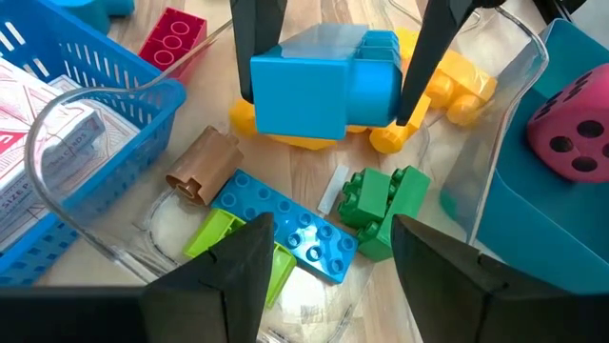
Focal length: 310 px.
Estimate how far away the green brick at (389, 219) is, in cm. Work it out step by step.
Physical span ≈ 7.1 cm
Opposite edges: (367, 256), (419, 170)
Span in pixels = √((419 - 367)² + (256 - 170)²) = 100 px
Depth = focal length × physical span / span in pixels = 310 × 7.1 / 100 = 22.0 cm
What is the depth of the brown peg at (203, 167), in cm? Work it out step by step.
Physical span ≈ 4.6 cm
Opposite edges: (183, 194), (229, 134)
Span in pixels = √((229 - 183)² + (194 - 134)²) = 76 px
Depth = focal length × physical span / span in pixels = 310 × 4.6 / 76 = 18.8 cm
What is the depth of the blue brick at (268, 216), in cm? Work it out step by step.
Physical span ≈ 9.5 cm
Opposite edges: (223, 189), (348, 264)
Span in pixels = √((348 - 223)² + (264 - 189)²) = 146 px
Depth = focal length × physical span / span in pixels = 310 × 9.5 / 146 = 20.2 cm
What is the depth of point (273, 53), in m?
0.124
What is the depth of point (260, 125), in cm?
12.9
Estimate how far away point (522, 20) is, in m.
0.444
